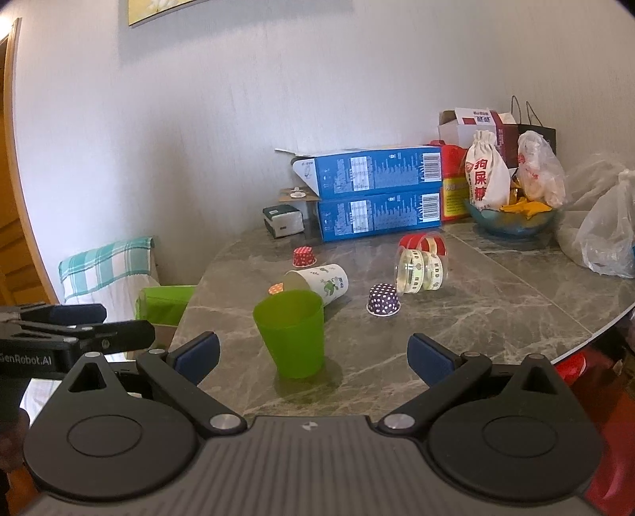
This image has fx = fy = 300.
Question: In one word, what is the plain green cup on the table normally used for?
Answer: Drinking

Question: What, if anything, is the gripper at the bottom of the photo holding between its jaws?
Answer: The gripper isn't holding anything between its jaws.

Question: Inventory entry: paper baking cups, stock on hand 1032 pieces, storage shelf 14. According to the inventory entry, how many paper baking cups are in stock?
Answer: There are 1032 pieces in stock.

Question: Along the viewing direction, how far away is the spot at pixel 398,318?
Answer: The estimated depth of the spot at pixel 398,318 from the camera is 389 millimetres.

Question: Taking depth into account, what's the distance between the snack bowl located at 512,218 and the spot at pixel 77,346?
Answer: The Euclidean distance from the snack bowl located at 512,218 to the spot at pixel 77,346 measures 664 millimetres.

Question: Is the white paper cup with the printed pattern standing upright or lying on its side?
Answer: The white patterned paper cup is lying on its side.

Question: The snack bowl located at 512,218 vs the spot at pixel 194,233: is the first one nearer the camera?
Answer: yes

